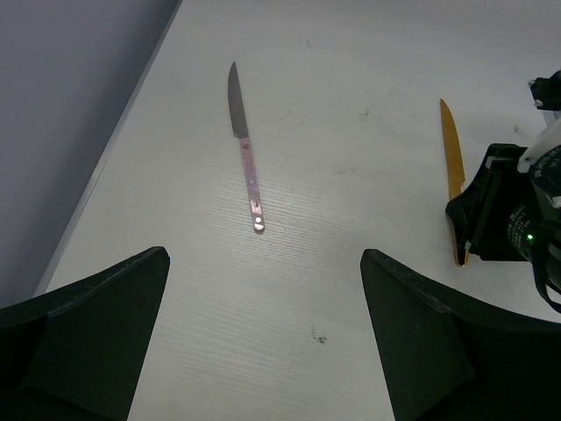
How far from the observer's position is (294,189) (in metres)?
0.390

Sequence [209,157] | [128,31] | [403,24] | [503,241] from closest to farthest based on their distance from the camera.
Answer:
[503,241]
[209,157]
[128,31]
[403,24]

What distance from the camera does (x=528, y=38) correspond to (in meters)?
0.473

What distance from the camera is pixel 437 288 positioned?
0.096 m

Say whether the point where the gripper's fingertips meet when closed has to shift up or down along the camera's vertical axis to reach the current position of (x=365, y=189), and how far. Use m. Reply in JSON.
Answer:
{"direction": "up", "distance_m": 0.048}

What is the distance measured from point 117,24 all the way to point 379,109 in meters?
0.344

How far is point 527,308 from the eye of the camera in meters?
0.349

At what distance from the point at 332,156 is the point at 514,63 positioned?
0.294 m

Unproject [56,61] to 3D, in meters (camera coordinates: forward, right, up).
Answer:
(0.345, -0.225, 0.158)

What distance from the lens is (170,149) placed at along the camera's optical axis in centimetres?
40.4

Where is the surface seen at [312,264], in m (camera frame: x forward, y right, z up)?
(0.361, 0.037, -0.051)

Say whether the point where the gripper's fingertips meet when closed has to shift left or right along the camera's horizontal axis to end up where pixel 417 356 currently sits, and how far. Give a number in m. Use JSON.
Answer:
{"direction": "right", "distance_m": 0.043}

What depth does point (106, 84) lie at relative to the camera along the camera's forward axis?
0.424m

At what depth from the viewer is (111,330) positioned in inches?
3.97

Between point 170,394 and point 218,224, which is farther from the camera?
point 218,224

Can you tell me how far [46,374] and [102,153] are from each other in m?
0.407

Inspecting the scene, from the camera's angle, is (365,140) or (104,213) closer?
(104,213)

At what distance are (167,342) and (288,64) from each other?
0.365 m

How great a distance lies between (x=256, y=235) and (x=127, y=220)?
14.2 centimetres

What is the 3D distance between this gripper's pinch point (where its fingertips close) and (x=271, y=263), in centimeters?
21.4

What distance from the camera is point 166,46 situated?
457 millimetres

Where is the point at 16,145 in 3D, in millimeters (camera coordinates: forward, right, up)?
(323, -249, 68)

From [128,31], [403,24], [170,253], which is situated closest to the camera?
[170,253]

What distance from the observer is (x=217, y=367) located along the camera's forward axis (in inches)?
12.82

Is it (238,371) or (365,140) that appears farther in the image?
(365,140)

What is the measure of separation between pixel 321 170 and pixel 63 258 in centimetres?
29.7

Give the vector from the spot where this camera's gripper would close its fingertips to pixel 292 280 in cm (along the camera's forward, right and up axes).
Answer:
(20.5, 2.1, -4.9)
